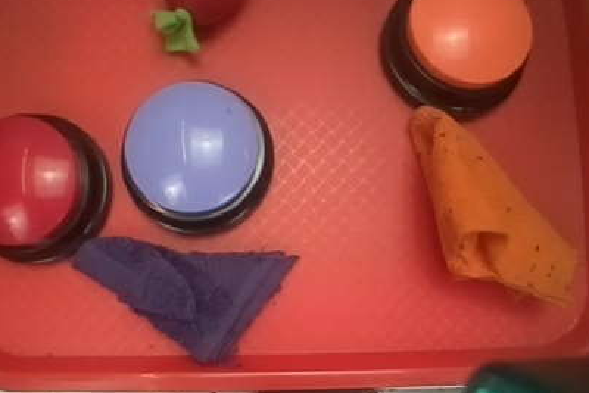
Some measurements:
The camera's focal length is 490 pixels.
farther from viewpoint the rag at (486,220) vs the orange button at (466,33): the orange button
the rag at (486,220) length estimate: 4 in
